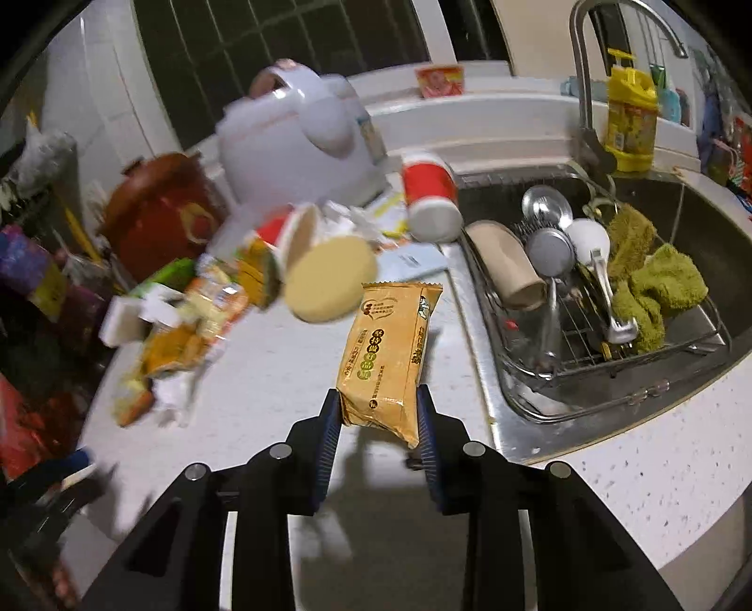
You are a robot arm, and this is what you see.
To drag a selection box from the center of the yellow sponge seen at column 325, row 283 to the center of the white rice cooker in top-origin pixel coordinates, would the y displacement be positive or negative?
Negative
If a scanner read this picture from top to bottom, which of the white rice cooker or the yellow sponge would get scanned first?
The white rice cooker
